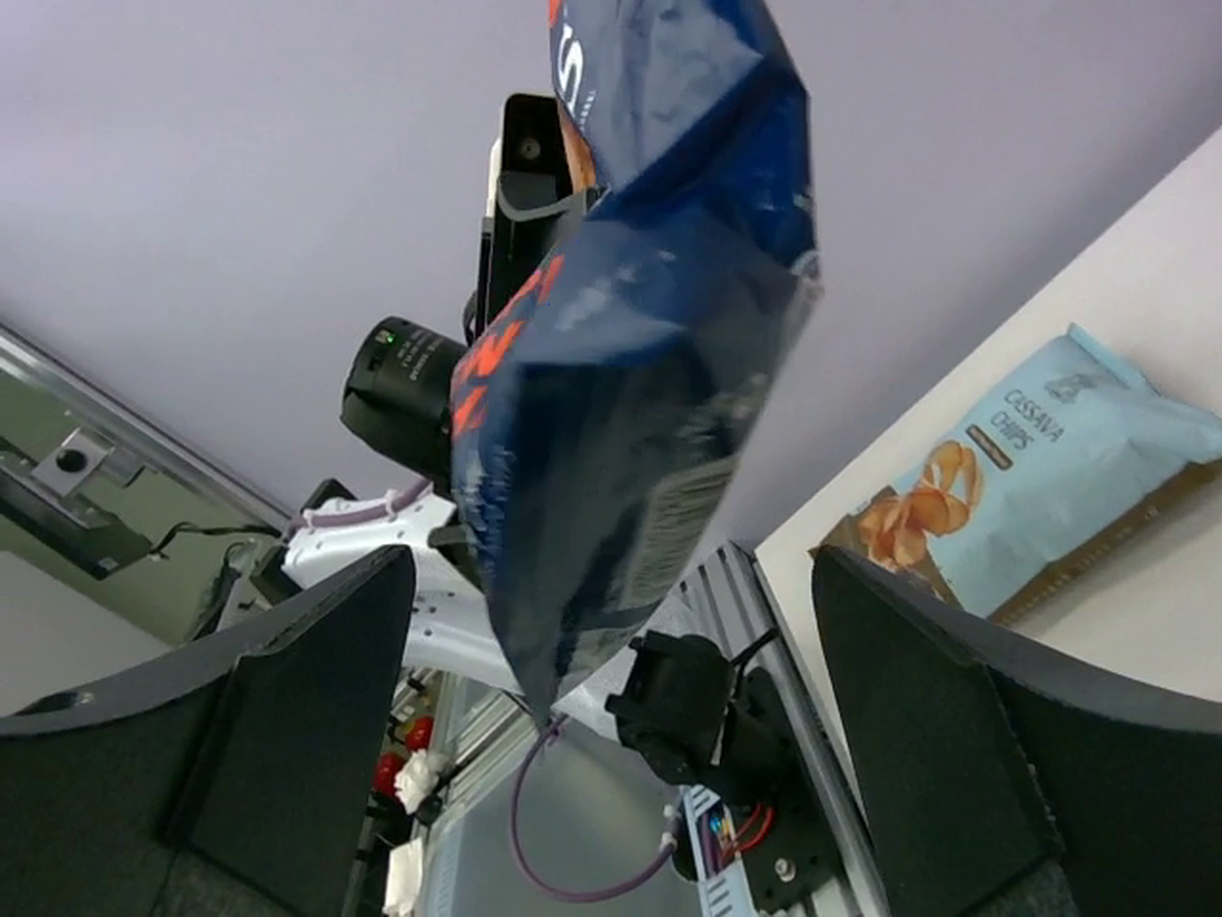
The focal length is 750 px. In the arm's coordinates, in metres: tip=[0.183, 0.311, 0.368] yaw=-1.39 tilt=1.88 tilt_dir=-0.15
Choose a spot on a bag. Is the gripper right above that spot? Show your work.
Bag: pixel (1072, 457)
Going straight down, the gripper lands: below the picture
Gap right in the picture ≈ 0.121 m
Gap up in the picture ≈ 0.282 m
Picture right, in the arm's axes = (cos(yaw), sin(yaw)) = (cos(-1.39), sin(-1.39)) = (0.180, -0.984)
Picture up, in the arm's axes = (-sin(yaw), cos(yaw)) = (0.984, 0.180)
Move = gap right * picture right + gap up * picture up = 0.121 * (0.180, -0.984) + 0.282 * (0.984, 0.180) = (0.299, -0.068) m
Goal = tip + move = (0.183, 0.311) + (0.299, -0.068) = (0.482, 0.243) m
Distance to move = sqrt(0.299^2 + (-0.068)^2) = 0.307 m
Lined up (within 0.02 m)? 0.307 >= 0.02, so no
